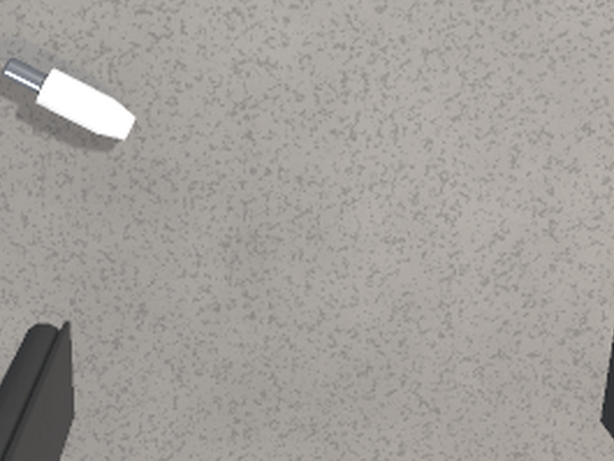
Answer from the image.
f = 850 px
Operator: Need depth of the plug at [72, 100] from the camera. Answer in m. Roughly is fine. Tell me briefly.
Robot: Relative to the camera, the plug at [72, 100] sits at a depth of 0.21 m.
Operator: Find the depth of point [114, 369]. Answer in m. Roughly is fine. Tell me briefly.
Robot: In camera coordinates, point [114, 369] has a depth of 0.25 m.
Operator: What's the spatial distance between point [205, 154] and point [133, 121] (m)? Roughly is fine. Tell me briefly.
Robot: The distance separating point [205, 154] and point [133, 121] is roughly 0.02 m.
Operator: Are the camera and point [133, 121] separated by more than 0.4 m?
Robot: no
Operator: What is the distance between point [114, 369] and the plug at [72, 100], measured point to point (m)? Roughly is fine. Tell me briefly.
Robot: The plug at [72, 100] lies at a distance from point [114, 369] of about 0.08 m.
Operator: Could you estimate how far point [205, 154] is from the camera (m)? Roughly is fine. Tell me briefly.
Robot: The z-distance from the camera to point [205, 154] is 0.23 m.
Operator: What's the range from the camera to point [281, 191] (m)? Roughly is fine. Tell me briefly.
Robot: The depth of point [281, 191] is 0.23 m.
